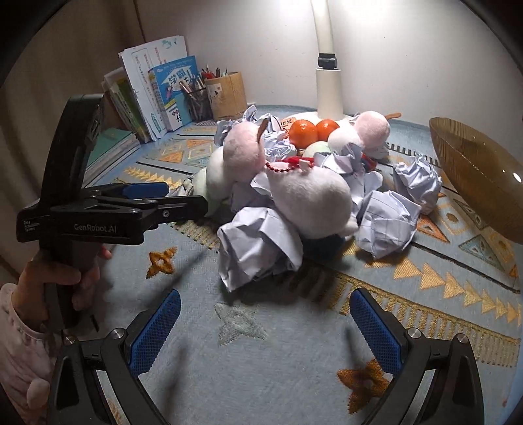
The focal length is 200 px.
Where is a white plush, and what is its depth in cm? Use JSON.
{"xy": [313, 199], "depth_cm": 10.7}
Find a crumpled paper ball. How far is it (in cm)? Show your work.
Pixel: (258, 248)
Opposite edges: (219, 255), (296, 230)
Apparent span = √((296 - 219)² + (255 - 230)²) = 81 px
Physical span ≈ 5.3 cm
Distance = focal length × physical span / apparent span = 200 × 5.3 / 81 = 13.1 cm
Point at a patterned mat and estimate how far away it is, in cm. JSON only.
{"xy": [261, 376], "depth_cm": 10.0}
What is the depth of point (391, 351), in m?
0.057
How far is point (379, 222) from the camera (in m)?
0.132
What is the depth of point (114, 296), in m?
0.151
